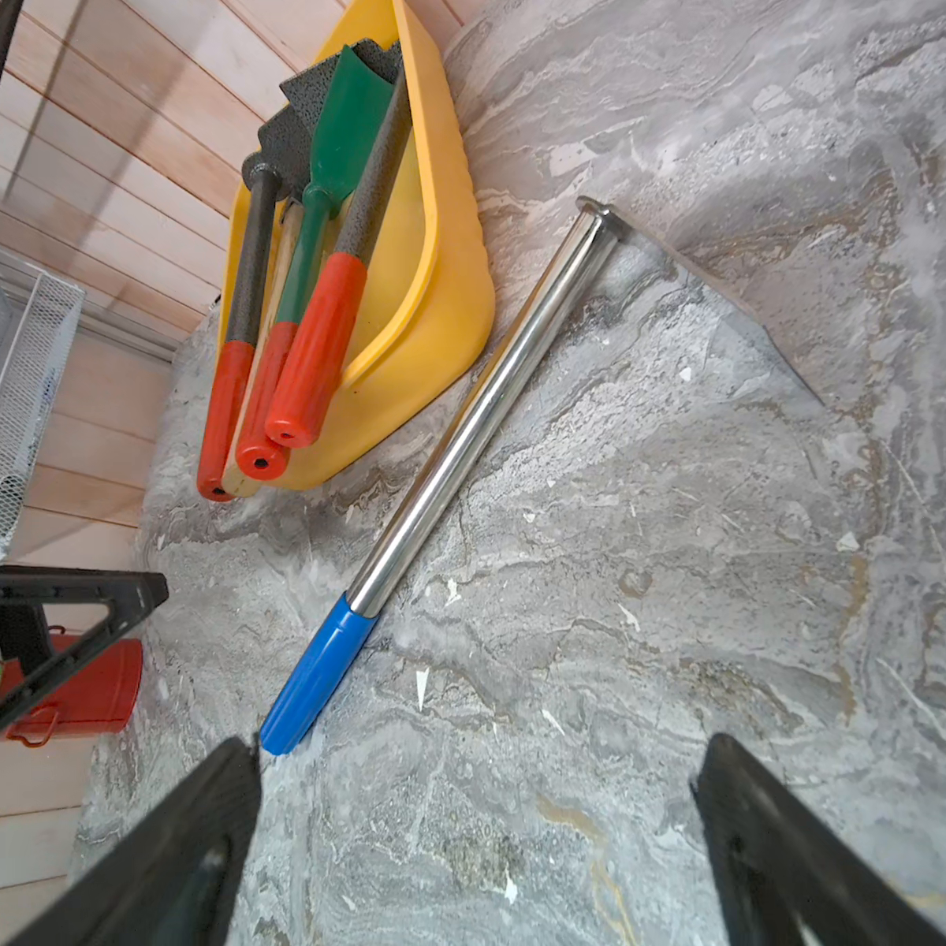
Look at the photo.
> Quick one: gripper-relative move to the yellow storage box at (450, 270), all three components? Answer in metres.
left by 0.018 / up by 0.049 / forward by 0.233
> In gripper-forward terms, how far away is the small hoe at (465, 425) from the tips? Answer in metres. Leave out the unit.
0.206
> By how much, and which way, is the small hoe at (465, 425) off to the side of the gripper? Answer in metres.
left by 0.011
